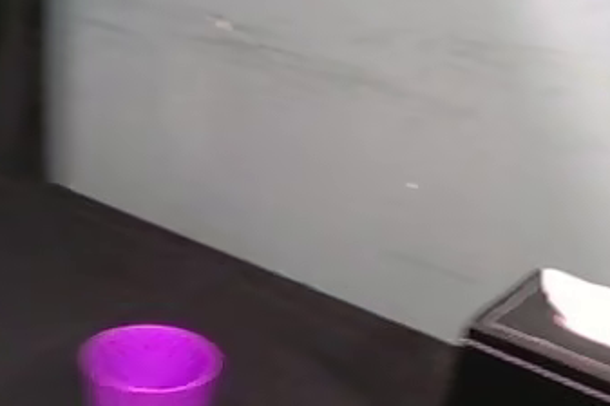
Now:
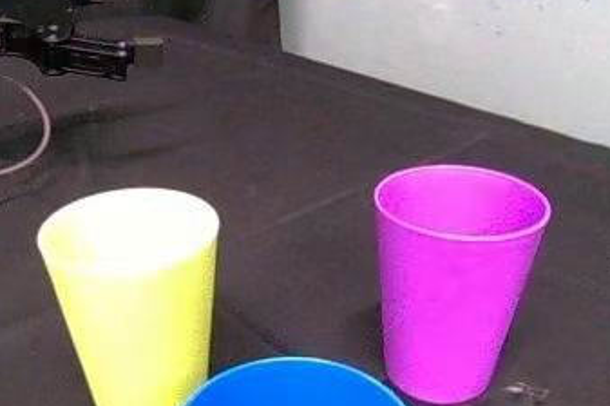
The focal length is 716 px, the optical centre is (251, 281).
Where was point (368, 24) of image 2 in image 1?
[129, 151]
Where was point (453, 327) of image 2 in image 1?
out of view
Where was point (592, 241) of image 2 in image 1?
[280, 370]
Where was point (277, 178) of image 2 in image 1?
[28, 312]
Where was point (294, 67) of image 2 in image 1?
[53, 197]
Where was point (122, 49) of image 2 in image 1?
out of view
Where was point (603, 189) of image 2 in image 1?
[295, 323]
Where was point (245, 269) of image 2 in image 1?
out of view
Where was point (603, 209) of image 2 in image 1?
[293, 341]
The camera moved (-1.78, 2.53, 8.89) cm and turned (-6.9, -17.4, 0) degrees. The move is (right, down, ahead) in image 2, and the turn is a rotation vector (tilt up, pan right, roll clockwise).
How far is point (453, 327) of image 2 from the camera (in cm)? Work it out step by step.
Match in image 1: out of view, so can't triangulate
Depth by eye ≈ 26.5 cm
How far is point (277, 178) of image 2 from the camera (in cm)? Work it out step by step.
Match in image 1: (28, 312)
Lens distortion: small
Corrected for the turn = (28, 312) rotated by (6.9, 17.4, 0) degrees = (252, 226)
Parallax in y = 226 - 178 = 48 px
Pixels from centre = 226 - 281 = -55 px
Depth = (focal length × move down - pixels from centre × move ahead) / parallax = (716 × 2.53 - (-55) × 8.89) / 48 = (1811.48 - (-488.95)) / 48 = 2300.43 / 48 = 47.9 cm
